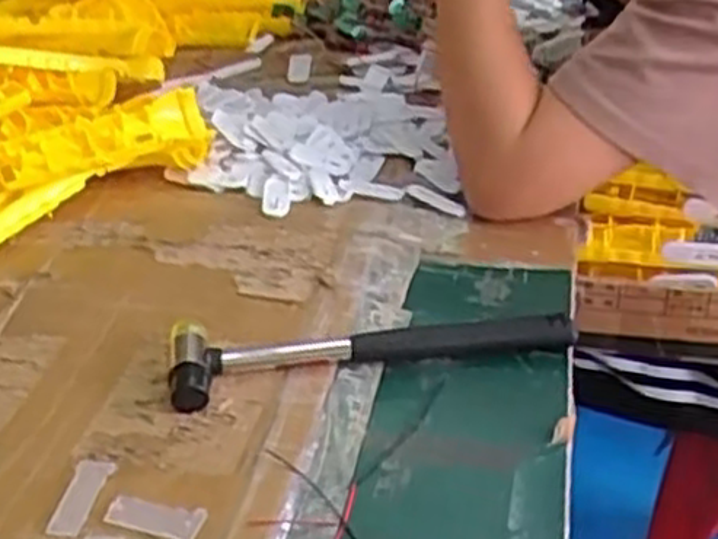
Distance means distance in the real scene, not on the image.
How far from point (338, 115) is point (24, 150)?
26.2 cm

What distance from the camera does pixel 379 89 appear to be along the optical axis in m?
0.927

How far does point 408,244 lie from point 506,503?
0.834 feet

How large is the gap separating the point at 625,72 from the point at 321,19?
1.626 feet

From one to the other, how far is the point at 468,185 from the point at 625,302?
0.145m

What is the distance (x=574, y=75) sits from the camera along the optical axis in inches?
26.70

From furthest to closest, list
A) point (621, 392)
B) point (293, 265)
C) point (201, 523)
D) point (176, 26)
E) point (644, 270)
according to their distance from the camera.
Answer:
point (176, 26) > point (621, 392) > point (644, 270) > point (293, 265) > point (201, 523)

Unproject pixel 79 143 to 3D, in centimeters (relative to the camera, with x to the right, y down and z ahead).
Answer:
(-21.5, -9.7, 76.7)

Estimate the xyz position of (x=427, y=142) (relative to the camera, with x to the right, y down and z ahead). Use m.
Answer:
(0.058, -0.107, 0.849)

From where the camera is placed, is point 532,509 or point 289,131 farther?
point 289,131

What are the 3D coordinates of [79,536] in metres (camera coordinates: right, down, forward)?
(-0.135, 0.129, 0.481)

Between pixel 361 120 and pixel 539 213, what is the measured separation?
183 millimetres

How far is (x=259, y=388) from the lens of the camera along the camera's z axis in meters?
0.579

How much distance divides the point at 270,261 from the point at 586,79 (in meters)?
0.246

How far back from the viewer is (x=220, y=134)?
2.689 ft

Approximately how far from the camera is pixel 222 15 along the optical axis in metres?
1.101

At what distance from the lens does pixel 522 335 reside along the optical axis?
0.602 metres

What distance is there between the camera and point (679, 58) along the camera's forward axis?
2.151 ft

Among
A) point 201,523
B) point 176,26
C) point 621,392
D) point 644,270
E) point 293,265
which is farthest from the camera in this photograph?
point 176,26

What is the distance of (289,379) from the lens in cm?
58.6

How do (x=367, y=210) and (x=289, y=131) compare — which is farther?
(x=289, y=131)

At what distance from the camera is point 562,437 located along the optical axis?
21.32 inches

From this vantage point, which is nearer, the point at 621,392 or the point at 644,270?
the point at 644,270
